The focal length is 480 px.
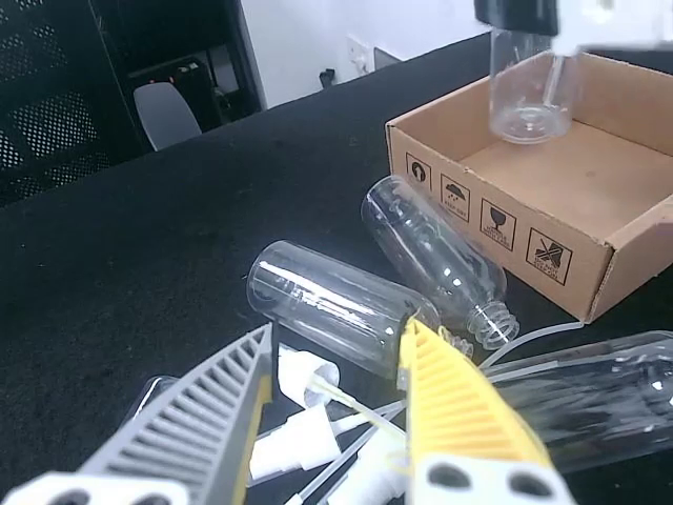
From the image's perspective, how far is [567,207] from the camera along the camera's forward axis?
33.7 cm

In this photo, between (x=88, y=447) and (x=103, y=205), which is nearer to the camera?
(x=88, y=447)

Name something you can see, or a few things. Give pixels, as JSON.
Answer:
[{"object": "box", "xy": [505, 225]}]

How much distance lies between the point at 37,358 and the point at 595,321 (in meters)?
0.34

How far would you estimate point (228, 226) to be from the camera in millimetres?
372

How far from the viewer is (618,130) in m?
0.38

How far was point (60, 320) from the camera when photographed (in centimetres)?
32.9

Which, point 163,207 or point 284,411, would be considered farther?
point 163,207

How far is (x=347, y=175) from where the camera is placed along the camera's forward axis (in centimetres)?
39.8

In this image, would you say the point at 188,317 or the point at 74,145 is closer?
the point at 188,317

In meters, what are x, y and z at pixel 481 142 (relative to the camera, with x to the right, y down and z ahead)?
(0.127, -0.085, 0.392)

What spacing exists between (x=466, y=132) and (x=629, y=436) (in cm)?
24.7

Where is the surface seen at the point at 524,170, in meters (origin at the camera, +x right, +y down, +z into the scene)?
(0.155, -0.059, 0.375)

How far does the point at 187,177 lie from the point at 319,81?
1.55 m

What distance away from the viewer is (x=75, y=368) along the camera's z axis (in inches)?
11.61

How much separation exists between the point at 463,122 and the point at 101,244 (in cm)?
30.3

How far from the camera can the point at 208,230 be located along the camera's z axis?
373 mm

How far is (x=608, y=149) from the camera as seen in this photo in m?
0.37
